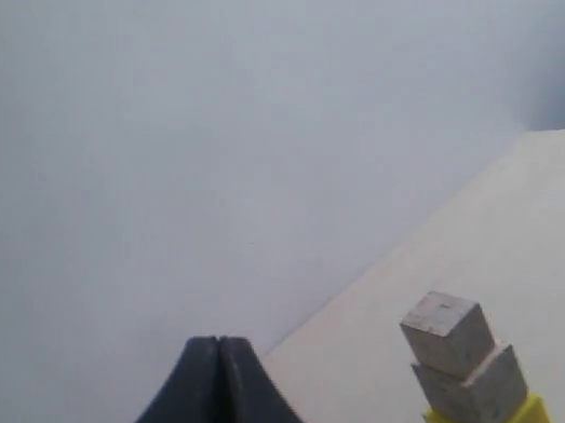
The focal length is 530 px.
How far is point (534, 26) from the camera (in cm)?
101.3
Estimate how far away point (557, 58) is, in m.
1.059
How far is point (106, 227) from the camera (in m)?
0.679
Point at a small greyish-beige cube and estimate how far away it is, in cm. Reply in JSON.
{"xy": [446, 329], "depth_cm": 35.3}
